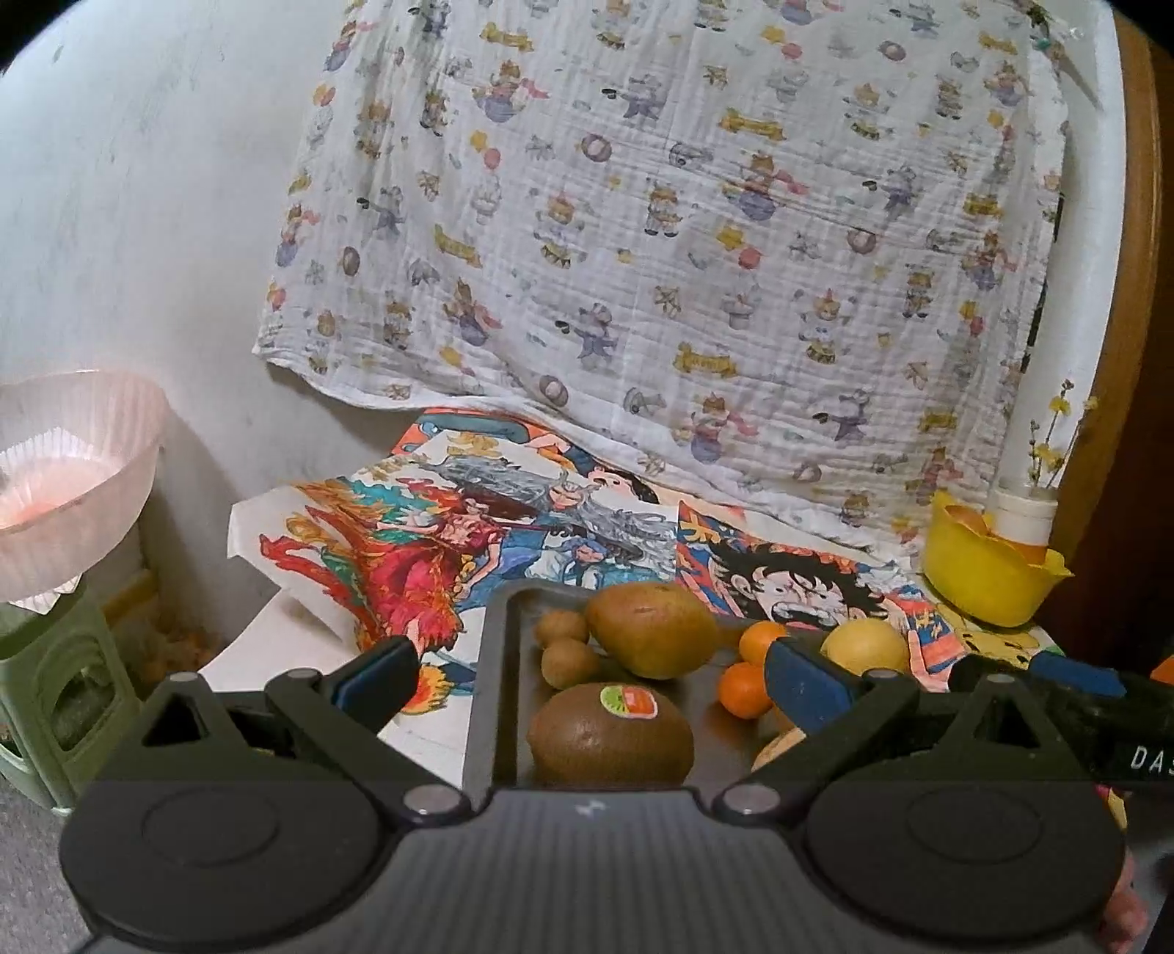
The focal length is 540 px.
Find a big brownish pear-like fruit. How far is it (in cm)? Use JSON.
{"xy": [651, 630], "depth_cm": 27.7}
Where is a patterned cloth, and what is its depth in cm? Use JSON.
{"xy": [661, 257], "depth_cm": 53.7}
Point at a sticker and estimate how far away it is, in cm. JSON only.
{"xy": [629, 701], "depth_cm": 19.1}
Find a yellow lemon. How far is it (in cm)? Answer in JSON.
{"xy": [864, 646], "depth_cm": 31.9}
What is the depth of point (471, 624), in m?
0.30
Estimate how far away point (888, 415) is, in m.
0.59
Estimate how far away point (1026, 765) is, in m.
0.05
